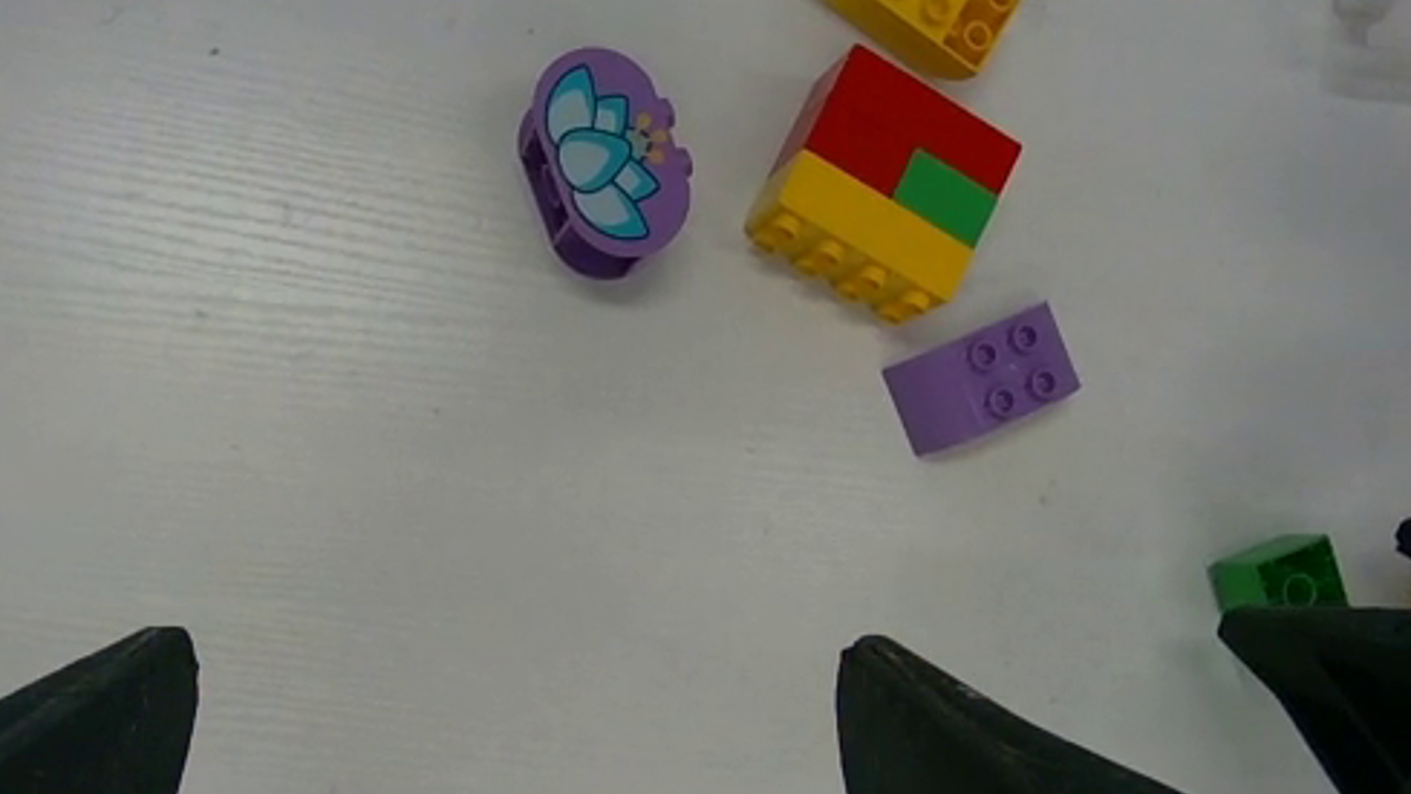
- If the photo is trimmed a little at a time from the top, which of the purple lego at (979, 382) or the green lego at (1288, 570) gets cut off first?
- The purple lego.
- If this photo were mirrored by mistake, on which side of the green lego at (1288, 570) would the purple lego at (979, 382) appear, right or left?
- Right.
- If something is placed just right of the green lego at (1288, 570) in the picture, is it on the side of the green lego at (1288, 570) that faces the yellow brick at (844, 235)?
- No.
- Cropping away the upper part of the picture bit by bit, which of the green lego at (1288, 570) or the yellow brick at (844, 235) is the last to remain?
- The green lego.
